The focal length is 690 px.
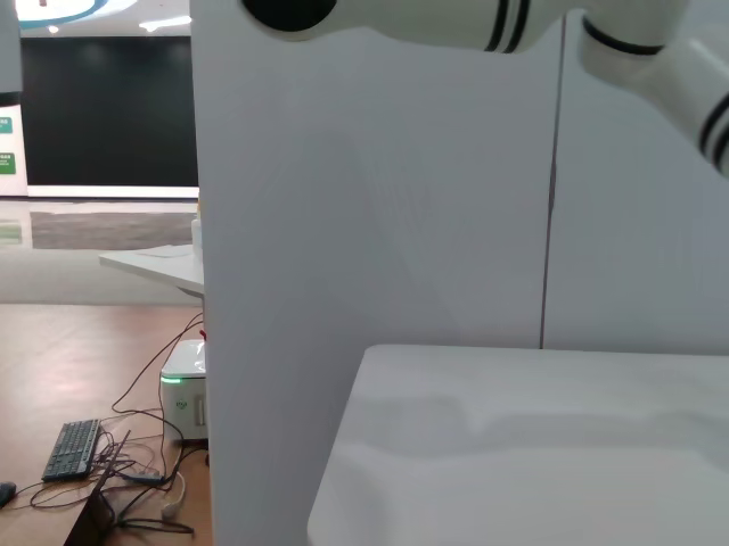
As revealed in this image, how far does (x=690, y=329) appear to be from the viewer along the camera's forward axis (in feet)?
2.348

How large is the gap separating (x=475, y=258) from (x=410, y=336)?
0.361 feet

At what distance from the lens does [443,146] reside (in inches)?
27.11

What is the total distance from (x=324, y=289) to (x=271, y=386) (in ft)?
0.422

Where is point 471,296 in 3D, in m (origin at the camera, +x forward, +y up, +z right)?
(0.724, -0.023, 0.104)

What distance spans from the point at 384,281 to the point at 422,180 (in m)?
0.115

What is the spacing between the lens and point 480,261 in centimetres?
71.3

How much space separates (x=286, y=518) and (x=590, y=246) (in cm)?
45.4

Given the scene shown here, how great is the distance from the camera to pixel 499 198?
2.282 ft

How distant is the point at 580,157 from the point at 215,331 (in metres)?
0.426

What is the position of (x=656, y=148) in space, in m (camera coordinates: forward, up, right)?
(0.676, 0.123, 0.276)

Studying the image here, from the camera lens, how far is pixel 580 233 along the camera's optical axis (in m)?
0.704

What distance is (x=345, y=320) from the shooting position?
2.453 feet

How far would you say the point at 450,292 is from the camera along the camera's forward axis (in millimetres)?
725

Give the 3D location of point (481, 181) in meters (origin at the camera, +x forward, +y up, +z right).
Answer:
(0.693, 0.094, 0.109)

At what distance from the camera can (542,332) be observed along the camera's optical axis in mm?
728

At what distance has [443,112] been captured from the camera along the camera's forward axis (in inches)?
26.80

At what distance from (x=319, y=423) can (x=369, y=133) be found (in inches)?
12.80
